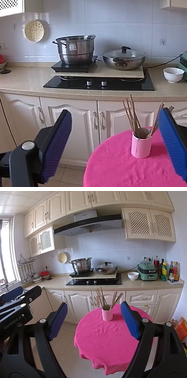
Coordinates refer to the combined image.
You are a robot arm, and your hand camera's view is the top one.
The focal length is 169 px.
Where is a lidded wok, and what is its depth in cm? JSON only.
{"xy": [124, 58], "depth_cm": 112.6}
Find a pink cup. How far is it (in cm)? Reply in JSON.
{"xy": [141, 145], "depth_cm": 60.0}
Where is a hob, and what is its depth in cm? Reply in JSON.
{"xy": [99, 83], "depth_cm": 117.6}
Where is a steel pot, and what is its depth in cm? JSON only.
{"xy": [76, 49], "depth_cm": 115.3}
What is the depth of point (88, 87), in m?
1.123
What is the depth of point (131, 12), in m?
1.408
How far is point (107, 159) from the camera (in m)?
0.620
